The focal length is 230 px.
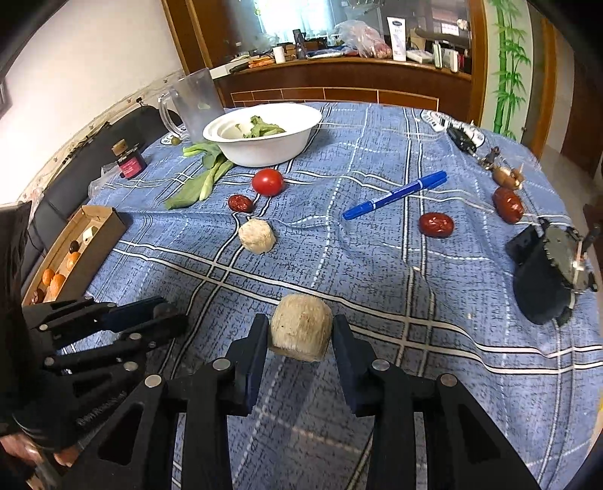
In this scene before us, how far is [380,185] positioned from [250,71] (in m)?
0.945

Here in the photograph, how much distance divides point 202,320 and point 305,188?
0.158 meters

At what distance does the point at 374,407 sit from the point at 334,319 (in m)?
0.054

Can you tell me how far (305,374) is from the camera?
0.414 feet

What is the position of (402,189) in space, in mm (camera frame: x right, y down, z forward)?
(101, -68, 200)

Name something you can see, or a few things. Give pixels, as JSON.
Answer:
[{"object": "box", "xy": [102, 222]}]

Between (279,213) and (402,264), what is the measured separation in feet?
0.387

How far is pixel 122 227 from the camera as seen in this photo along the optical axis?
25.3cm

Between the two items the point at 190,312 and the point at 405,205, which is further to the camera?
the point at 405,205

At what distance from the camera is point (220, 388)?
0.066 m

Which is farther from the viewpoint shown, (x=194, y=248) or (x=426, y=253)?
(x=194, y=248)

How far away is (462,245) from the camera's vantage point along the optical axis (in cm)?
15.5

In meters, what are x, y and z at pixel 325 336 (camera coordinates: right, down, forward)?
(0.013, 0.037, 0.109)

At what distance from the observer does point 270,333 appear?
11.1 centimetres

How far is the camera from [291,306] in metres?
0.112

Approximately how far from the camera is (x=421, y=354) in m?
0.116

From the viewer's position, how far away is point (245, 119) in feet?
0.962
